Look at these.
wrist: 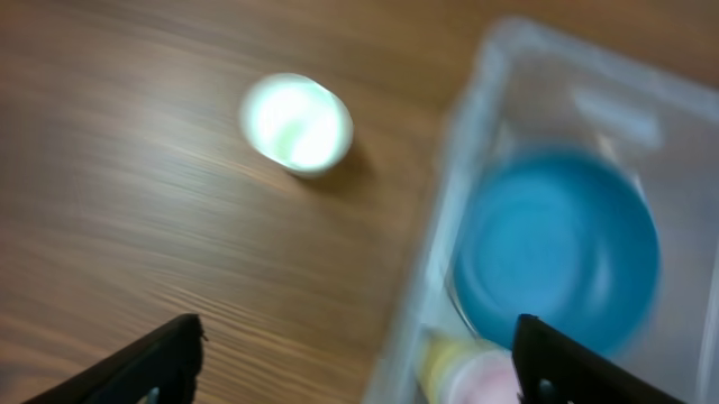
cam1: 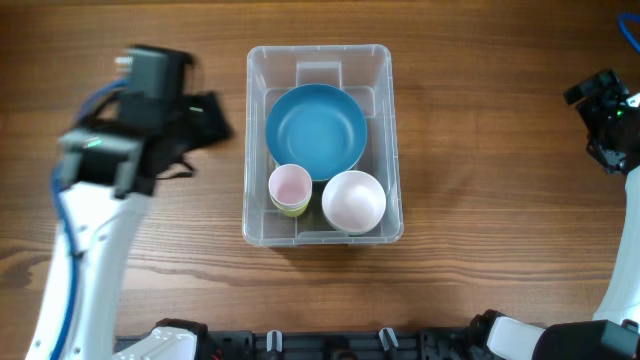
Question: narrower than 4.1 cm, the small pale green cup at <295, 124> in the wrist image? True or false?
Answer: false

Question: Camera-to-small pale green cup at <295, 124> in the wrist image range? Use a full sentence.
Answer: The small pale green cup at <295, 124> in the wrist image sits about 30.6 cm away.

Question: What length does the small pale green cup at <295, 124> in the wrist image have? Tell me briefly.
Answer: Roughly 12.4 cm at its longest.

